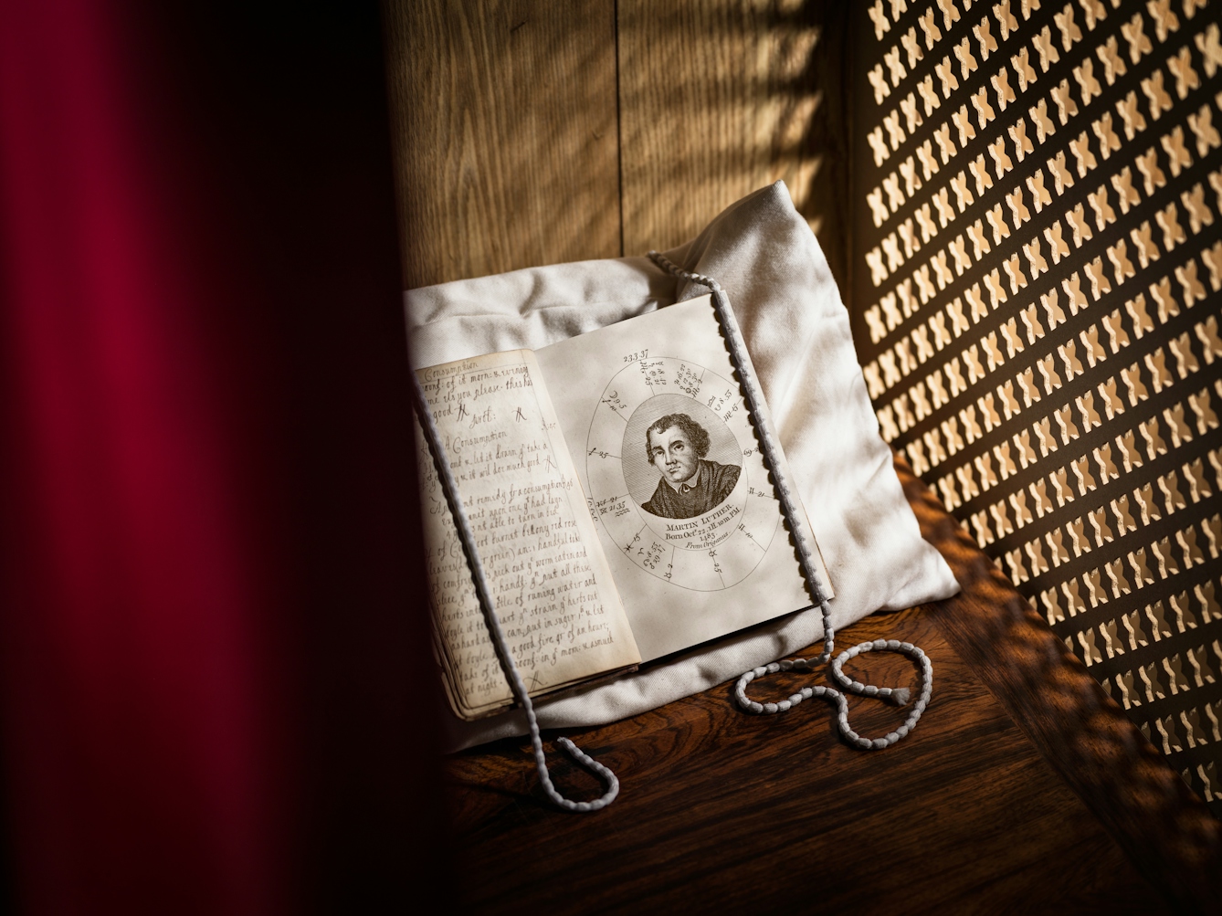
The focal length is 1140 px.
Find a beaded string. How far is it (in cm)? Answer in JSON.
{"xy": [806, 567], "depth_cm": 72.7}
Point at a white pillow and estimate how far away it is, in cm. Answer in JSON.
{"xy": [795, 402], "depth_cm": 78.4}
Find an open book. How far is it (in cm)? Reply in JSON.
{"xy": [601, 508], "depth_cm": 71.1}
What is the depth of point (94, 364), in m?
0.370
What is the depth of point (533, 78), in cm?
81.9
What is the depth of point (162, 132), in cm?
36.5
